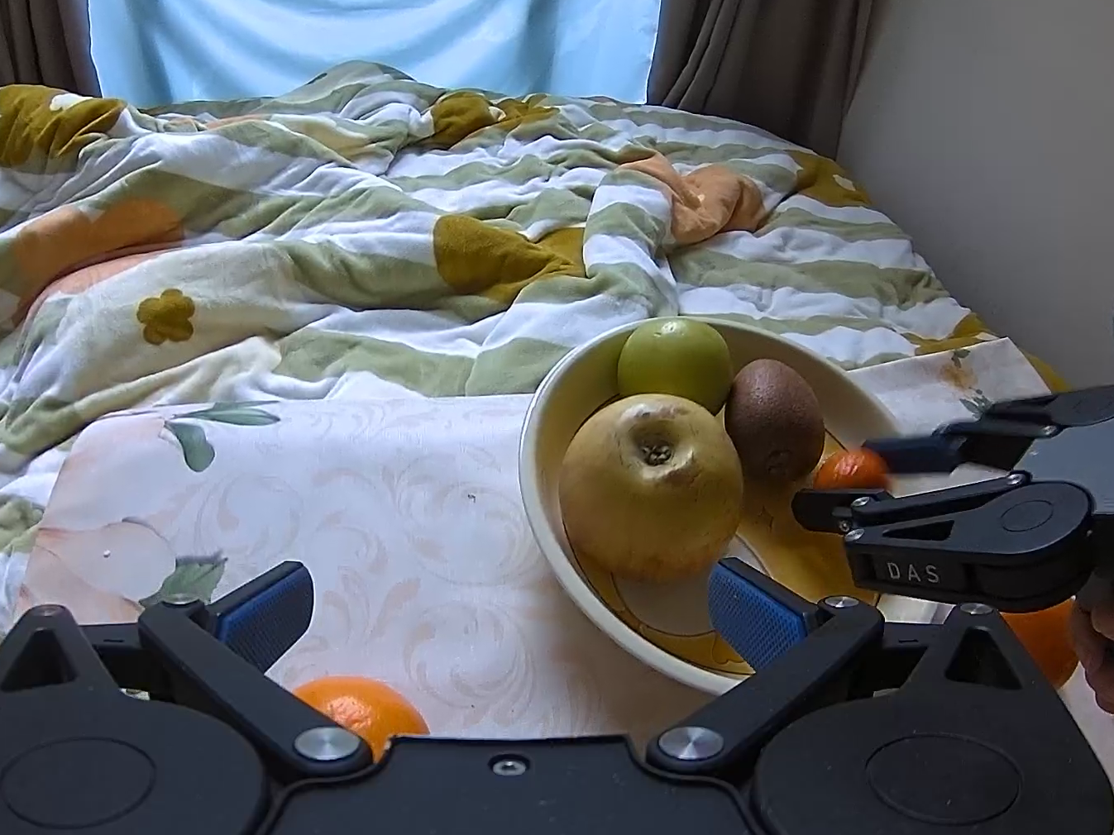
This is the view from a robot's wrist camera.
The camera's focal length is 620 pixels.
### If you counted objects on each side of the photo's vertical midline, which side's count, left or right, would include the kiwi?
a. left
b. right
b

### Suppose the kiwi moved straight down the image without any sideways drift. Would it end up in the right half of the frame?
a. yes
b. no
a

